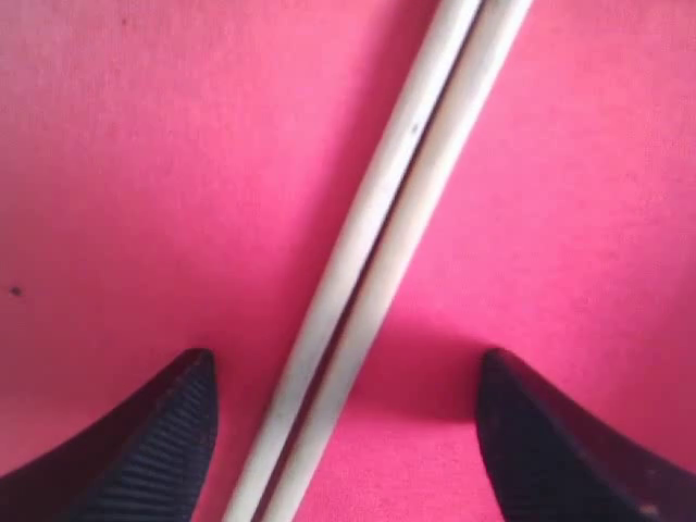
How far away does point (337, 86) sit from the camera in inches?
3.86

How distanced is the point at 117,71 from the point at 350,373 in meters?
0.075

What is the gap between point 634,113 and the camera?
0.327ft

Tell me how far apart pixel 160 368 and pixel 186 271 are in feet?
0.083

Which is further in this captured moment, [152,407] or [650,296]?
[650,296]

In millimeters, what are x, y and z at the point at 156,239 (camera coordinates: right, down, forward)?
(-38, 0, 109)

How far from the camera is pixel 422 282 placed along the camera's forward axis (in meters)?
0.113

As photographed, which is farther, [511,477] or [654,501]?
[511,477]

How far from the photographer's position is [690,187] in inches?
4.13

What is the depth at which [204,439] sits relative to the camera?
109 mm

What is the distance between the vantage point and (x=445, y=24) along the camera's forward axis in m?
0.091

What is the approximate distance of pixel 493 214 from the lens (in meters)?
0.107

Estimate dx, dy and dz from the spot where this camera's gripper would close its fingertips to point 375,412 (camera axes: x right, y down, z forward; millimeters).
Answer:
(5, 6, 5)

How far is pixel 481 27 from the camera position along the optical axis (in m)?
0.092

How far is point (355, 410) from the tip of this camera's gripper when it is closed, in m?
0.008

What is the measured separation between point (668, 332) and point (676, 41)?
0.060m

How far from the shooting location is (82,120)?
100 mm

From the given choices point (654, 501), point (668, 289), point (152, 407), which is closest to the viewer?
point (654, 501)

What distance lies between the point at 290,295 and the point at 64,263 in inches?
1.84

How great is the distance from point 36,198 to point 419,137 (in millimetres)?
75

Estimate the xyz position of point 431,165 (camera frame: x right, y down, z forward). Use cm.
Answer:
(1.6, -1.4, 10.1)

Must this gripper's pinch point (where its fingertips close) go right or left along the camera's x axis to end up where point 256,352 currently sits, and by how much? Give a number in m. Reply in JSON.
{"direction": "left", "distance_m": 0.021}

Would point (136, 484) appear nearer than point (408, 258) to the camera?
Yes

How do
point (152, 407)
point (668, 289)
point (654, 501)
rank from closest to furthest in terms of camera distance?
point (654, 501), point (152, 407), point (668, 289)

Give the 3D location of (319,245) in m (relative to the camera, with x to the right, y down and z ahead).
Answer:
(-0.005, 0.001, 0.110)

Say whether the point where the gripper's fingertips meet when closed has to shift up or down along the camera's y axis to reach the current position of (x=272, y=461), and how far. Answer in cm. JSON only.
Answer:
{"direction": "down", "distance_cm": 1.8}

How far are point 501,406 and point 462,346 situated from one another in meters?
0.017
